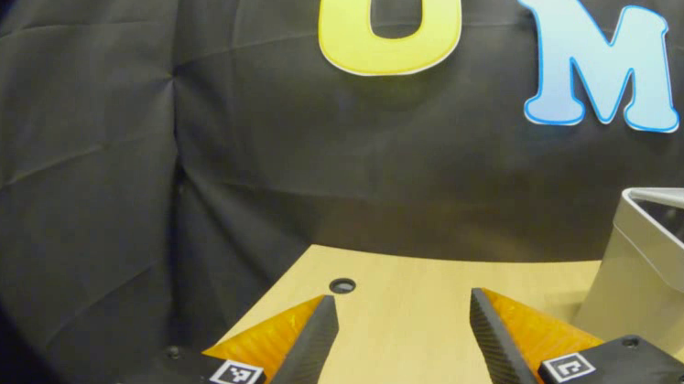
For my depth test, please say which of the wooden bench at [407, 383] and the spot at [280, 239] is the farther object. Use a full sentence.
Measured from the camera, the farther of the wooden bench at [407, 383] and the spot at [280, 239] is the spot at [280, 239].
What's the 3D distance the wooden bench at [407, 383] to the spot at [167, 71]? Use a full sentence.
Between the wooden bench at [407, 383] and the spot at [167, 71], the distance is 112.5 centimeters.
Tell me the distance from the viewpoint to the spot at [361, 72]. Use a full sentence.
In this image, the depth of the spot at [361, 72] is roughly 58.2 centimeters.
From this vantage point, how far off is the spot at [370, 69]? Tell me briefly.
The depth of the spot at [370, 69] is 57.3 centimeters.
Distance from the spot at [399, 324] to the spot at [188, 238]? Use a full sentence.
The segment joining the spot at [188, 238] and the spot at [399, 324] has a length of 81.9 centimeters.
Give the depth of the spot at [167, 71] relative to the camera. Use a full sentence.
In camera coordinates, the spot at [167, 71] has a depth of 78.2 centimeters.
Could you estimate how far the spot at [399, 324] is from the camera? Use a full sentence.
Looking through the camera, the spot at [399, 324] is about 50.6 centimeters away.
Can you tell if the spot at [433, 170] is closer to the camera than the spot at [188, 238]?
Yes
